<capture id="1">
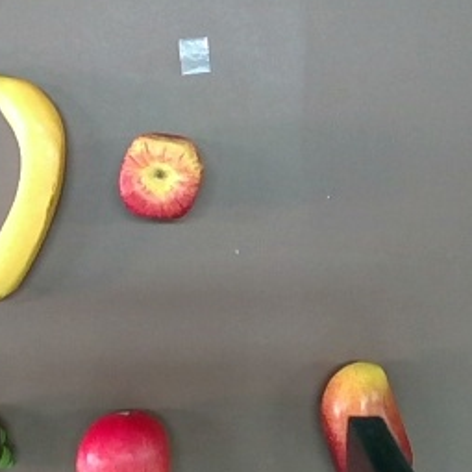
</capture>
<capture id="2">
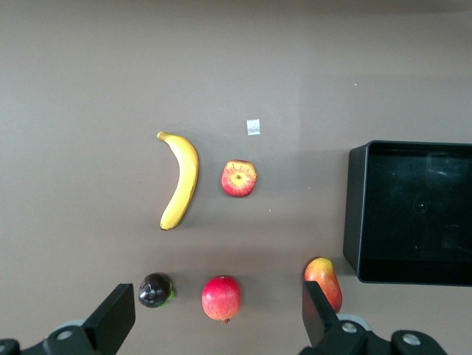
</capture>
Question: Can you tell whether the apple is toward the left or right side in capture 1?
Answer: left

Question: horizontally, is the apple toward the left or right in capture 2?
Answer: right

